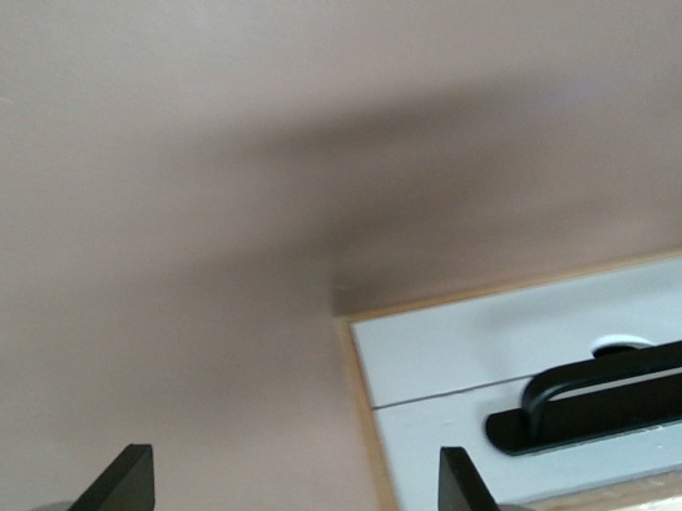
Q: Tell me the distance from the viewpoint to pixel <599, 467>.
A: It's about 236 millimetres away.
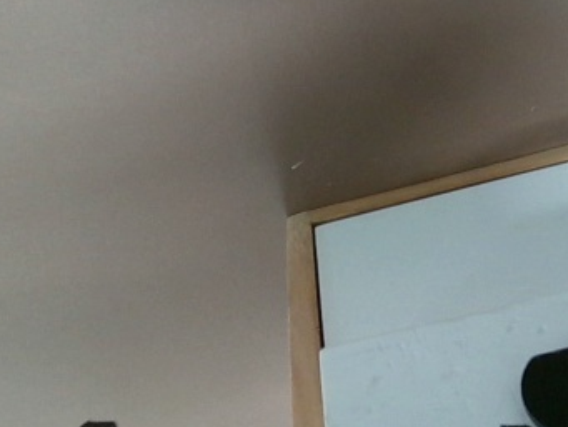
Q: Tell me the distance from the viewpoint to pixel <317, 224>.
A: It's about 307 millimetres away.
